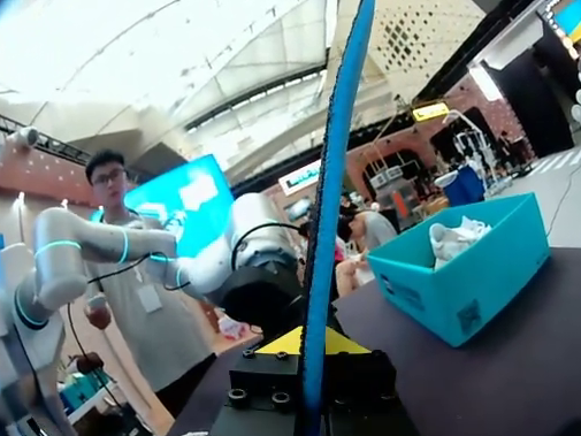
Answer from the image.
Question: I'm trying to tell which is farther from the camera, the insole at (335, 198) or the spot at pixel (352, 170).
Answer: the spot at pixel (352, 170)

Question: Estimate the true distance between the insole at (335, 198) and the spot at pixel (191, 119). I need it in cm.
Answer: 622.1 cm

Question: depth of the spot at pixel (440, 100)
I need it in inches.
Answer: 192.4 in

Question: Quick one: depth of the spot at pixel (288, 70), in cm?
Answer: 543.6 cm

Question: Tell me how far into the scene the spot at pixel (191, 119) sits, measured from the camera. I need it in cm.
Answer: 524.4 cm

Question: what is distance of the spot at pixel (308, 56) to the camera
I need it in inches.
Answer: 208.0 in

